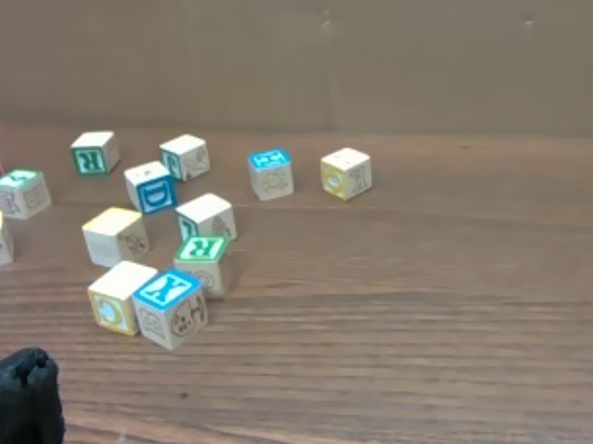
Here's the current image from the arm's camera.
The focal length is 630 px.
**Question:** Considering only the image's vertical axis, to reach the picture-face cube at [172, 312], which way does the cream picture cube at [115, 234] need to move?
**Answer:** down

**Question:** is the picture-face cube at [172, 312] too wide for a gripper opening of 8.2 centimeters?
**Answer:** no

